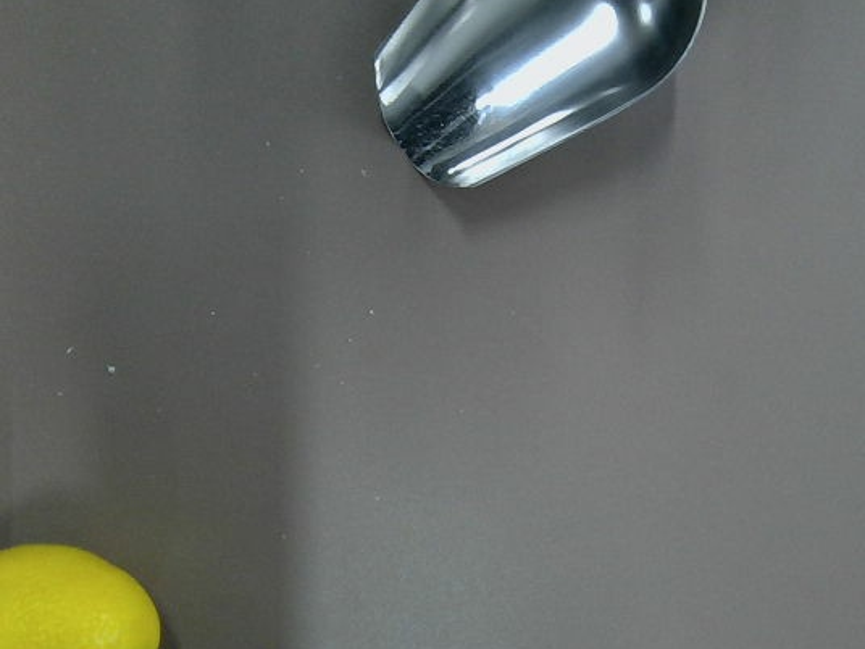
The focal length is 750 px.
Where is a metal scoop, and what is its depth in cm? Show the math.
Location: (531, 73)
Edges: (375, 85), (657, 85)
Size in the image = 657 - 375 = 282 px
Physical size ≈ 12.2 cm
Depth = focal length · physical size / size in the image = 750 · 12.2 / 282 = 32.4 cm
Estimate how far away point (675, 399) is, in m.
0.361
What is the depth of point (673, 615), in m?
0.369
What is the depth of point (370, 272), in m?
0.344
